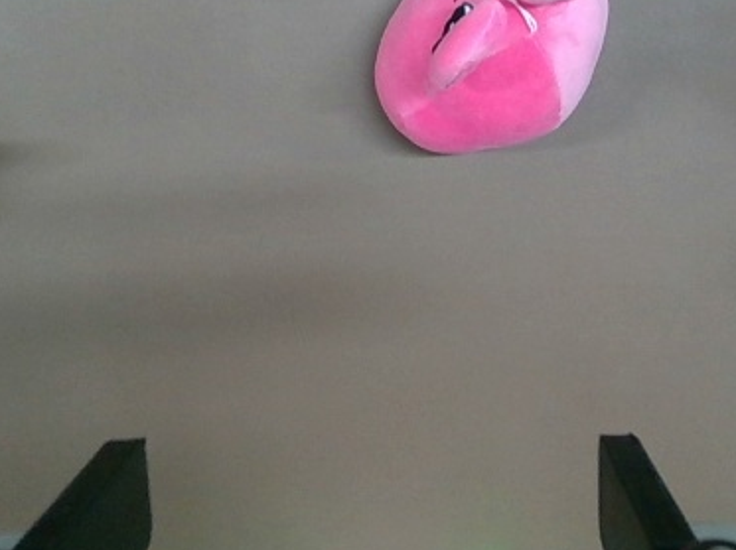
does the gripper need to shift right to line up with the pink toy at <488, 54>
Yes
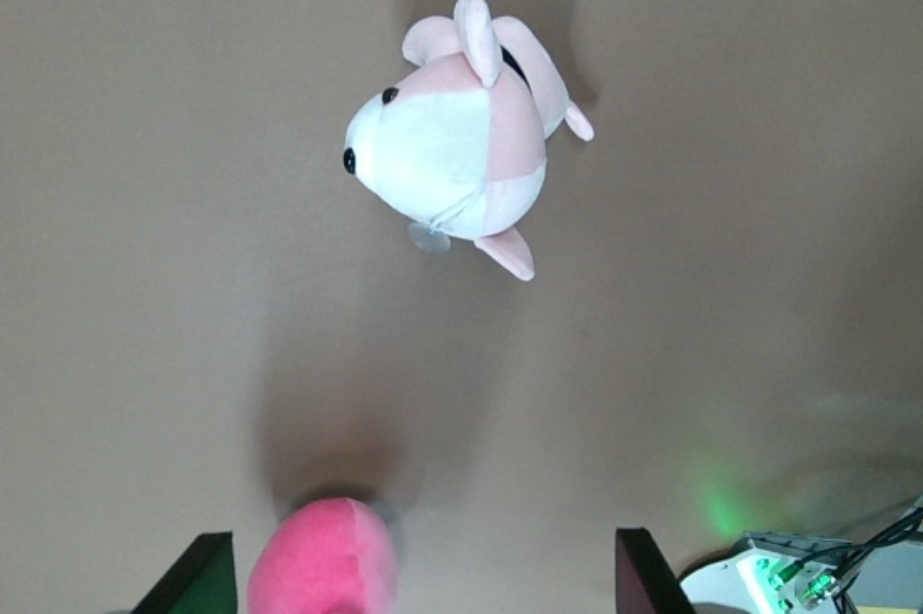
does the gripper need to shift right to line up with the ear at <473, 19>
Yes
